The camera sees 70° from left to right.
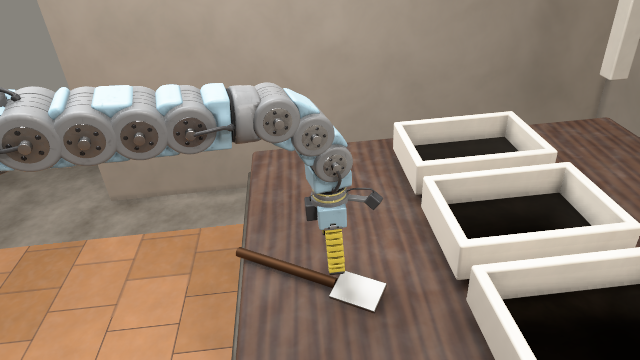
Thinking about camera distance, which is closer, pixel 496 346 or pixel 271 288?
pixel 496 346

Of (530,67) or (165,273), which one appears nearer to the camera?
(165,273)

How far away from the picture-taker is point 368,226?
1.12 metres

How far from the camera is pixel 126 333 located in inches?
73.69

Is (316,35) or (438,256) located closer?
(438,256)

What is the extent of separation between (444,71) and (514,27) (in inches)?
16.34

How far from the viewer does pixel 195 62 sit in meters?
2.37

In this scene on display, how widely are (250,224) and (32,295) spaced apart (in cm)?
153.2

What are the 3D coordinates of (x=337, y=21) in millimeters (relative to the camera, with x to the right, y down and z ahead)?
(89, -806, 2322)

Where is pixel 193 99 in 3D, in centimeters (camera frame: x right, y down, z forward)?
(-18.3, -11.6, 66.1)

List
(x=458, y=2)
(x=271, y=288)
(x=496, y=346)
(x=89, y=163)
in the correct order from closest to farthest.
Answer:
1. (x=89, y=163)
2. (x=496, y=346)
3. (x=271, y=288)
4. (x=458, y=2)

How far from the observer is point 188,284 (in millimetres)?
2091

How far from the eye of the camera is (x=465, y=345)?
816mm

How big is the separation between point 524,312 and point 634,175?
27.49 inches

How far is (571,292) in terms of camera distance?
842 mm

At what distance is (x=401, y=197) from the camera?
1.22 meters

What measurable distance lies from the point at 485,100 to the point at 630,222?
6.068 feet

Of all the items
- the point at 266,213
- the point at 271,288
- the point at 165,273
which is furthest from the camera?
the point at 165,273

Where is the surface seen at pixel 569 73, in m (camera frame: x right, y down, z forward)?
(1.411, -0.602, 2.582)

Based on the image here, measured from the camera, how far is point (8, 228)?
257.9 cm

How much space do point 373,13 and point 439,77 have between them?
0.52 m

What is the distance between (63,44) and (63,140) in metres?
2.01

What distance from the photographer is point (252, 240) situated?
3.633ft
